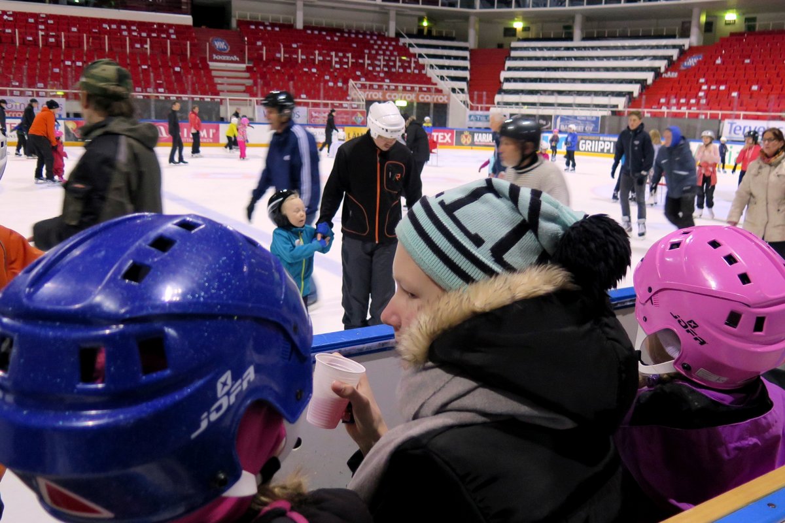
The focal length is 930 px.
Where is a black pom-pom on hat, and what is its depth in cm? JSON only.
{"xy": [595, 253], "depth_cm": 128.3}
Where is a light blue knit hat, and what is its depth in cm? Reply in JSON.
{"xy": [482, 231], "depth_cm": 131.8}
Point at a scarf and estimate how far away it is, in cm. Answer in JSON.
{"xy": [444, 412], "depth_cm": 122.6}
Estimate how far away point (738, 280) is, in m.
1.616
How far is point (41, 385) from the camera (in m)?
1.016
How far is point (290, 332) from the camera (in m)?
1.180
